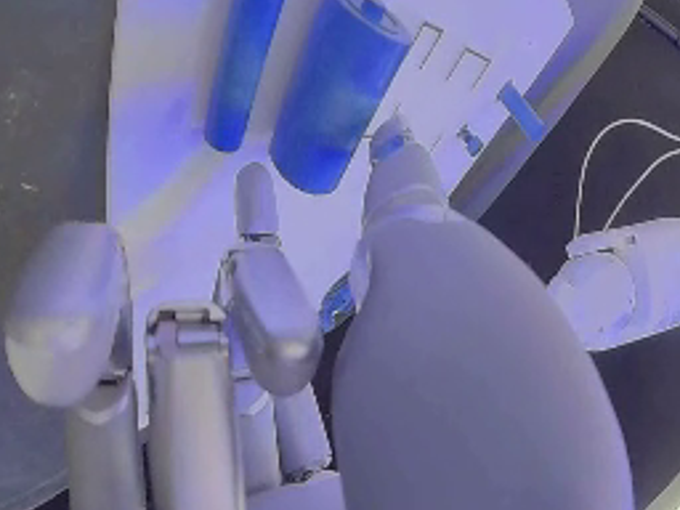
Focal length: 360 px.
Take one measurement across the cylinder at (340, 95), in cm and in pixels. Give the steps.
Actual size ≈ 3.0 cm
Opposite edges: (294, 72), (373, 111)
Apparent size = √((373 − 294)² + (111 − 72)²) = 88 px
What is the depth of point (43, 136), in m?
0.083
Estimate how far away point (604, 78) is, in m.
0.585
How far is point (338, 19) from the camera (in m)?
0.102
